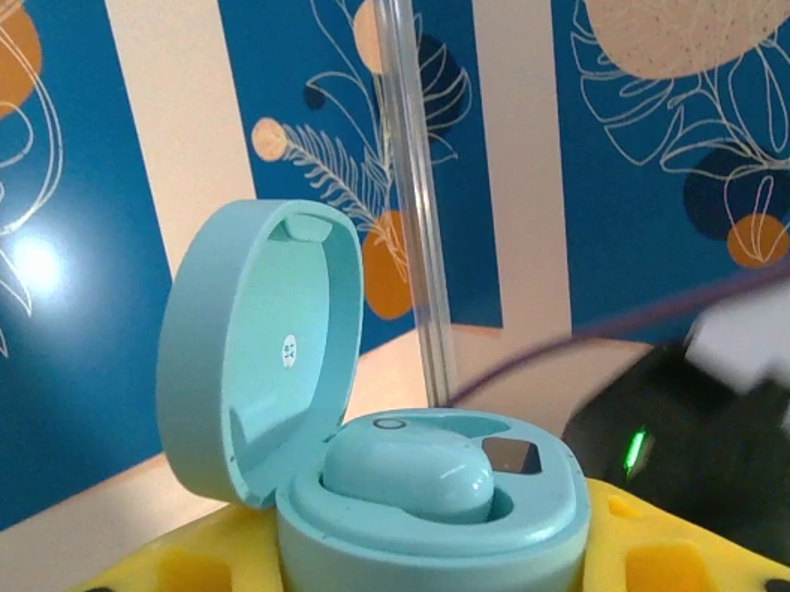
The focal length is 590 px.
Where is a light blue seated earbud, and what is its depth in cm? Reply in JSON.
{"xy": [419, 468], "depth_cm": 6.7}
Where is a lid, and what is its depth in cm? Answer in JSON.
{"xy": [259, 340], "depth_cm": 8.4}
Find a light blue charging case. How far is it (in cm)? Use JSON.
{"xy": [392, 586], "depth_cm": 5.8}
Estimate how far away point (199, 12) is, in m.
0.627
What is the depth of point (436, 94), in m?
0.848
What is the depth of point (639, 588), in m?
0.069
